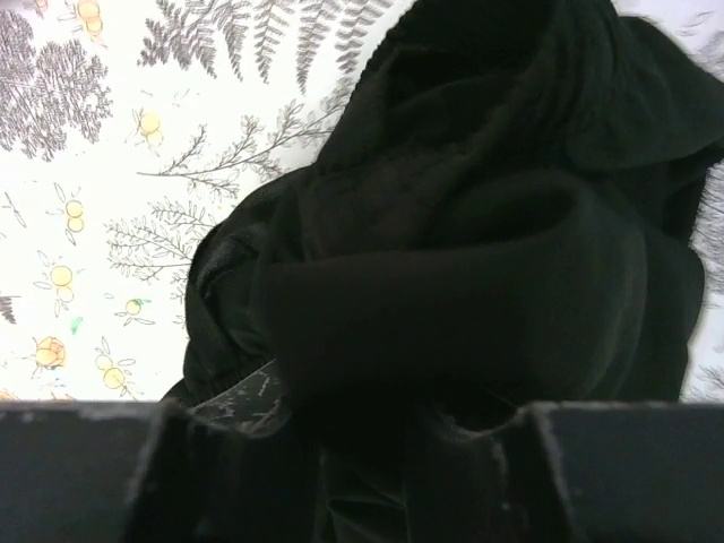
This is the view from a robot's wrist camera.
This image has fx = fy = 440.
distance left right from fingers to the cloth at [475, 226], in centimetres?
3.2 centimetres right to line up with the cloth at [475, 226].

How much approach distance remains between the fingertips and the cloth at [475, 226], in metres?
0.009 metres or so.

